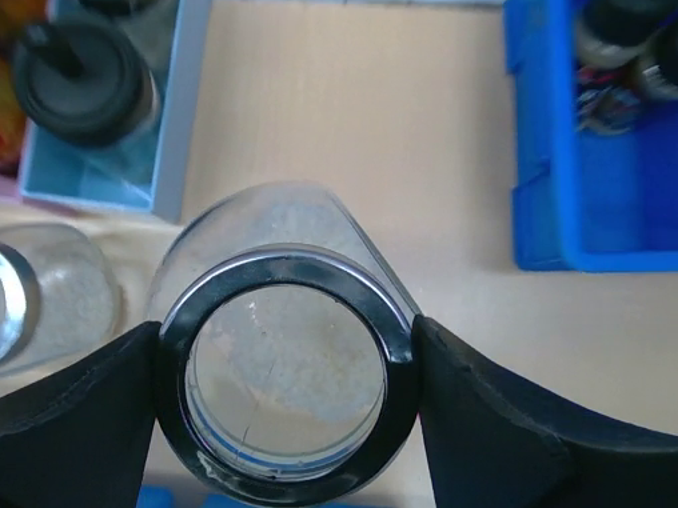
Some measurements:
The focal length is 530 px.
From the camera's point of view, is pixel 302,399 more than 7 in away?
No

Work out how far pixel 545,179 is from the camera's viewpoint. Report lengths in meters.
That's 0.312 m.

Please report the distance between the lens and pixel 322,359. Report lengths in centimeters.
It's roughly 13.6 cm from the lens.

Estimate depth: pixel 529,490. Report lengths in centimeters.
Maybe 6.6 cm.

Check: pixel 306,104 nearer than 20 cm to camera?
No

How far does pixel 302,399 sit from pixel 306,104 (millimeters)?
Around 269 mm.

